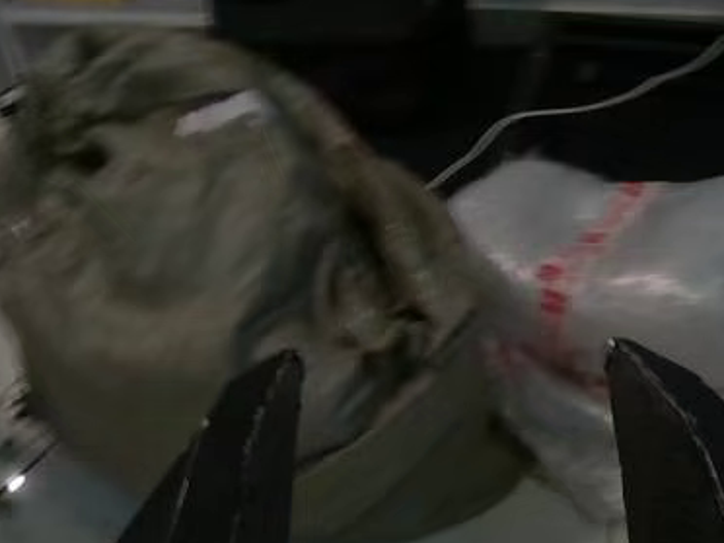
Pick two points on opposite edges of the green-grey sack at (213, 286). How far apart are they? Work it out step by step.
Actual span ~ 67.3 cm
Endpoints: (13, 114), (475, 512)
Span in pixels = sqrt((475 - 13)**2 + (512 - 114)**2) = 610 px
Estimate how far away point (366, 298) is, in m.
0.750
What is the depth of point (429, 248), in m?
0.791
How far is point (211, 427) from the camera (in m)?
0.090
